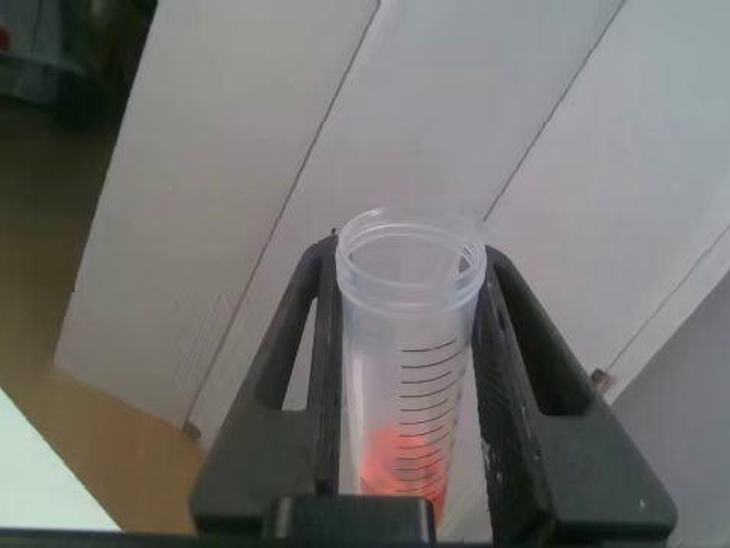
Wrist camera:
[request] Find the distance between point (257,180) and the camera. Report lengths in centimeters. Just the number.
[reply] 108.0
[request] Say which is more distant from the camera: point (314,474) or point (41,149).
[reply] point (41,149)
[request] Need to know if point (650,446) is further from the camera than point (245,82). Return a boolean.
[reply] false
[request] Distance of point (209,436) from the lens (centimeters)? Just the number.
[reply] 134.8
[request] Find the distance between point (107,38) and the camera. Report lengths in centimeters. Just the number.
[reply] 247.4
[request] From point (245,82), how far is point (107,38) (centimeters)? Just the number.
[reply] 198.4
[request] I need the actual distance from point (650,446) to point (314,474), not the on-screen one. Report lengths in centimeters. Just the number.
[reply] 89.4
